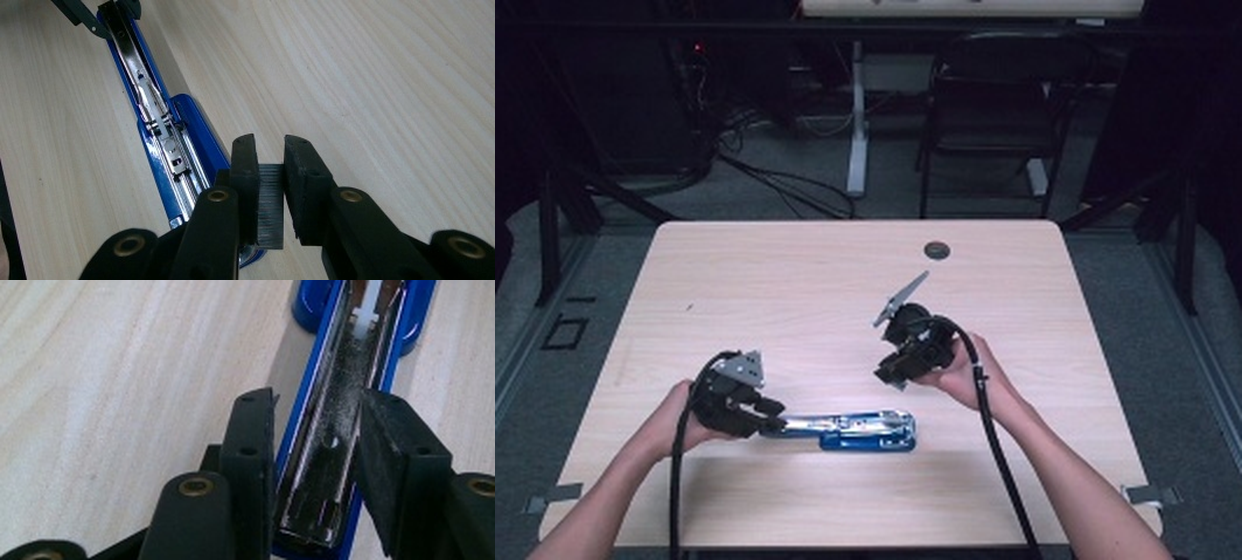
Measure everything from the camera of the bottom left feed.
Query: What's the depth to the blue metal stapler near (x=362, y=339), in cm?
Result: 11.3 cm
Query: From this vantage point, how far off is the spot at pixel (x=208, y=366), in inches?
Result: 6.1 in
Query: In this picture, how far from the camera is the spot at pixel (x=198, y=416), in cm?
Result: 14.8 cm
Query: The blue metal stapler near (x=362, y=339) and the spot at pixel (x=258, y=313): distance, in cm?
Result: 5.9 cm
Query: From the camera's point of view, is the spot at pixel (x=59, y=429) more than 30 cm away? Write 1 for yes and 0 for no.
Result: 0
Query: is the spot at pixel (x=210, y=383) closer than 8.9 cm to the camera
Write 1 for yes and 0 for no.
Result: 0
